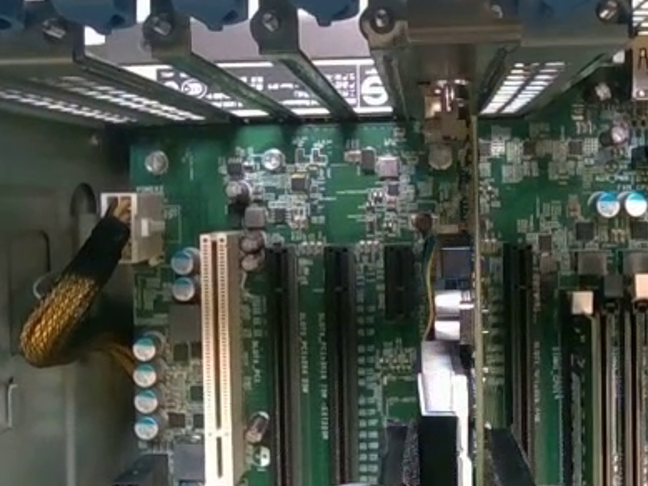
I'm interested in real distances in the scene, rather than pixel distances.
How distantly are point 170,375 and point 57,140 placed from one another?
8.9 cm

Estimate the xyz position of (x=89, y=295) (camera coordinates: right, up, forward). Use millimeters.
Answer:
(-60, -13, 177)

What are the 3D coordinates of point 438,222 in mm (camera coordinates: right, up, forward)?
(40, 7, 226)

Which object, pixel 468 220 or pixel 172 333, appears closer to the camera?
pixel 468 220

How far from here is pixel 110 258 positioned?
7.30 inches

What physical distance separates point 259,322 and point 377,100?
88 mm

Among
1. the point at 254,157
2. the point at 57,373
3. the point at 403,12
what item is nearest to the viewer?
the point at 403,12

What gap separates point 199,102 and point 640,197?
0.144m

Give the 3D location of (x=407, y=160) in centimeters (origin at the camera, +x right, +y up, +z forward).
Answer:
(2.9, 2.9, 22.6)

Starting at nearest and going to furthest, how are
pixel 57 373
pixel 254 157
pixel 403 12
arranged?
1. pixel 403 12
2. pixel 57 373
3. pixel 254 157

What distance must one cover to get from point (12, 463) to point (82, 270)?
2.30 inches

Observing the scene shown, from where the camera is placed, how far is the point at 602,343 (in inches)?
8.52

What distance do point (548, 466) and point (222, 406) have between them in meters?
0.114

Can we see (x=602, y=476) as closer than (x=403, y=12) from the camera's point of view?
No

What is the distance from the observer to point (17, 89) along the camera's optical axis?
0.151 m

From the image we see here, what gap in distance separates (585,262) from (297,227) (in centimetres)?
10.1

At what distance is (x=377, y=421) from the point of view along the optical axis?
23.4cm

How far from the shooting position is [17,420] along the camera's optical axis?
7.61 inches

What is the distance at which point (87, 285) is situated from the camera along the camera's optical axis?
0.177 m

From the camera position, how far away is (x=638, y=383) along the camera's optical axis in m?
0.217

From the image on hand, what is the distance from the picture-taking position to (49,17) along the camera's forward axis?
0.124 meters

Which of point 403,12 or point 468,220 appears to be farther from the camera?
point 468,220

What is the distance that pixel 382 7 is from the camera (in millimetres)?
116
